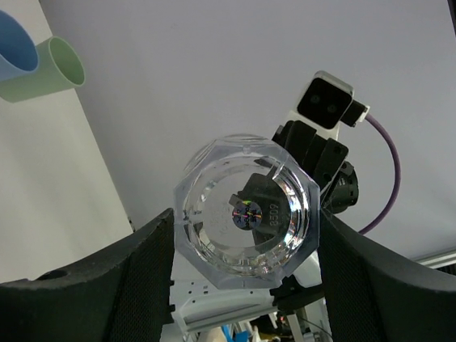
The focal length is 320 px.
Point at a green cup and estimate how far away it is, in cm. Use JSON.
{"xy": [55, 78], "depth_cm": 52.1}
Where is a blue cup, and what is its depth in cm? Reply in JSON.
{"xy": [10, 52], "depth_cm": 46.5}
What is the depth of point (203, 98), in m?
0.83
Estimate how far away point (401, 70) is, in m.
0.79
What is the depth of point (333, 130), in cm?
30.8
